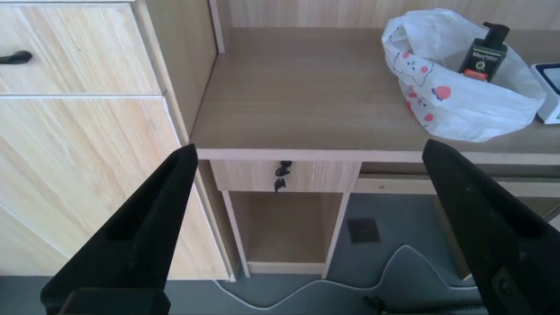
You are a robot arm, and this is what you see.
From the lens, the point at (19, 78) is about 16.6 inches away.
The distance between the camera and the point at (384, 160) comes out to 21.0 inches.
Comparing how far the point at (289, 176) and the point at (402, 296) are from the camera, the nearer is the point at (289, 176).
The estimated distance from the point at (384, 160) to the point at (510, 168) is 11.6 inches.
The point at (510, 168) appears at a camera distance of 23.8 inches.
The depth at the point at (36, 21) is 14.4 inches.
